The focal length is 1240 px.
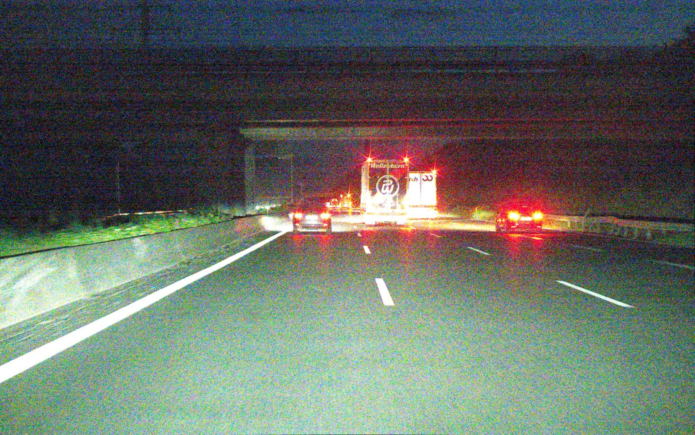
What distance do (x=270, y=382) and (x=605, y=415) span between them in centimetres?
305

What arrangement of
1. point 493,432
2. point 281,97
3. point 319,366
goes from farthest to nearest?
point 281,97, point 319,366, point 493,432

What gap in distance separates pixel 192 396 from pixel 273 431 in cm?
169

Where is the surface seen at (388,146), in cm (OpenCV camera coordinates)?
(253, -385, 7278)

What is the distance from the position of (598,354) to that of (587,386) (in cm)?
228

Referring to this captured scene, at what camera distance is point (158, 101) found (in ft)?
166

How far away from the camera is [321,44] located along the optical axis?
47946mm

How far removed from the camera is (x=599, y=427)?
8.60m

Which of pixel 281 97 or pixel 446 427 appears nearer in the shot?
pixel 446 427

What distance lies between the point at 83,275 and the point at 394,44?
3018 cm

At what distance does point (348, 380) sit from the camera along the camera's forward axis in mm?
10753

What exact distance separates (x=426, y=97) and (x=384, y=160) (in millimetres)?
24829

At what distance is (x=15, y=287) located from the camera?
1558 centimetres

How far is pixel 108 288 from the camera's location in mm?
20411

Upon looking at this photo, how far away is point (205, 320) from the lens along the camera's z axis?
16186 mm

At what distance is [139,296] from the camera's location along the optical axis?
781 inches

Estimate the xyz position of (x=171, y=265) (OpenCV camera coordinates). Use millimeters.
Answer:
(-3842, 1151, 27404)

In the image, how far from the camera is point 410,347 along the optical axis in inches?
520

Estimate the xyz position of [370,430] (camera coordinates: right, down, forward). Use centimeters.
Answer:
(18, 148, 849)

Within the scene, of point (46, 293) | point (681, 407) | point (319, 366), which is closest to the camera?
point (681, 407)

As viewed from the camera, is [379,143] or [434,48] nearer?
[434,48]

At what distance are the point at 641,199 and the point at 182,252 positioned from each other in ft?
159

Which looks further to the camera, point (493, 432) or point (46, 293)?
point (46, 293)
